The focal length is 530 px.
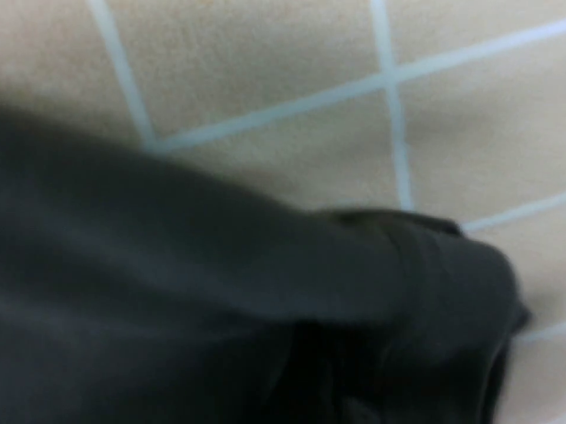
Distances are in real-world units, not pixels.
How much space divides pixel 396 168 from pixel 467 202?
0.019 m

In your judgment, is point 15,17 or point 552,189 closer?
point 15,17

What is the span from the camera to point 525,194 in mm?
118

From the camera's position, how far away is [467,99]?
0.105m

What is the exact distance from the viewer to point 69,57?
9.1 centimetres

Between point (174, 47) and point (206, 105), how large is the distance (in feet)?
0.037

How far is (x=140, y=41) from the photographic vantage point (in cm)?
9.1

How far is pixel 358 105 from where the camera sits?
10.2cm

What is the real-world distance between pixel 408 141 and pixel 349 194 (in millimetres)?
16

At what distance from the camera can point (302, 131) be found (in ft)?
0.338

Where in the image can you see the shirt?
(423, 277)

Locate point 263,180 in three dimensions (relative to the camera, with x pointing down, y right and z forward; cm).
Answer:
(-0.6, -0.4, 10.7)

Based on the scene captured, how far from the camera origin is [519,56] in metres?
0.103

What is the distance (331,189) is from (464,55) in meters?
0.036

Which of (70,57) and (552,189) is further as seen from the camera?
(552,189)

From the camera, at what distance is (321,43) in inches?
3.77

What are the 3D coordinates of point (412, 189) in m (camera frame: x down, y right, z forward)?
(-0.005, 0.027, 0.113)
